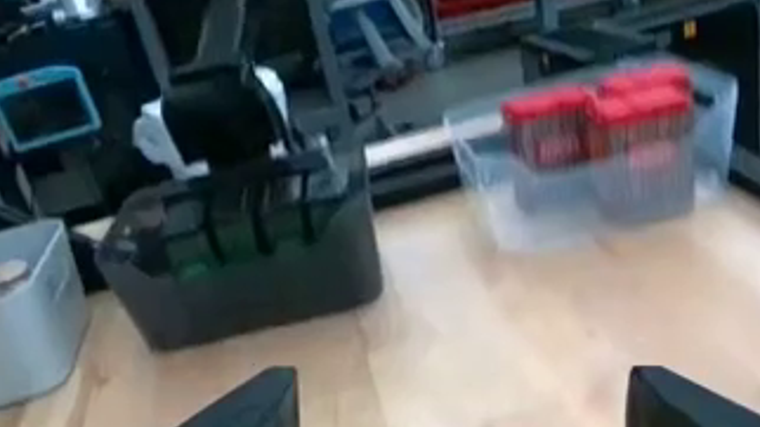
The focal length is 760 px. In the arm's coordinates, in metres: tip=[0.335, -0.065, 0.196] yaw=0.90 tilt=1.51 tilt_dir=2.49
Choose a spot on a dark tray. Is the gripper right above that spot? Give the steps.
Dark tray: at (251, 279)
Spot straight below the gripper: below the picture
Offset right in the picture ~ -0.140 m
Offset up in the picture ~ 0.375 m
Picture right, in the arm's axes = (cos(yaw), sin(yaw)) = (cos(0.90), sin(0.90)) = (0.622, 0.783)
Picture up, in the arm's axes = (-sin(yaw), cos(yaw)) = (-0.783, 0.622)
Move = offset right * picture right + offset up * picture up = -0.140 * (0.622, 0.783) + 0.375 * (-0.783, 0.622) = (-0.381, 0.124) m
New position = tip + move = (0.335, -0.065) + (-0.381, 0.124) = (-0.046, 0.059) m
Distance to move = sqrt((-0.381)**2 + 0.124**2) = 0.401 m
Lined up (within 0.02 m)? 0.401 >= 0.02, so no
